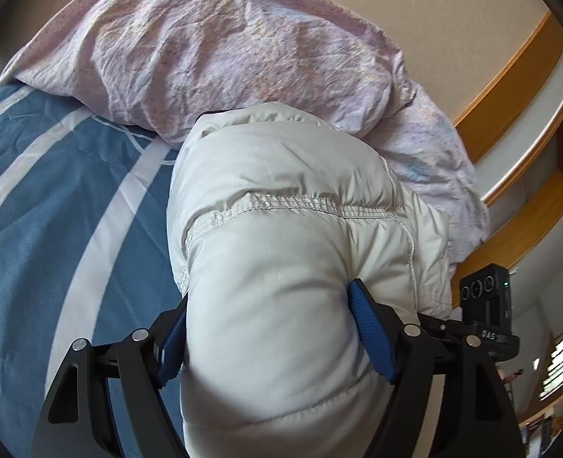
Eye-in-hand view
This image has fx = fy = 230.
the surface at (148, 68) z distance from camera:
174 millimetres.
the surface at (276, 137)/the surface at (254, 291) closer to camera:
The surface at (254, 291).
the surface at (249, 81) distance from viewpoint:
216 millimetres.
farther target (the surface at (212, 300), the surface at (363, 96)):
The surface at (363, 96).
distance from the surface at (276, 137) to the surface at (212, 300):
101 millimetres.
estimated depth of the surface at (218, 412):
71 millimetres.
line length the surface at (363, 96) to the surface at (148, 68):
278 millimetres.
